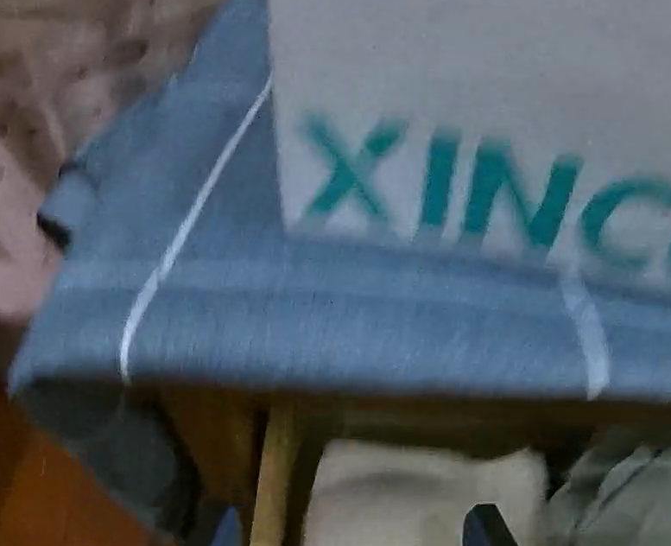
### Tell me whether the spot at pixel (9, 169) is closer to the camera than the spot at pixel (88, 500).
yep

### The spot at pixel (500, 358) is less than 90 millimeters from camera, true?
nope

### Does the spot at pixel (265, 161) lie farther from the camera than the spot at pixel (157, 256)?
yep

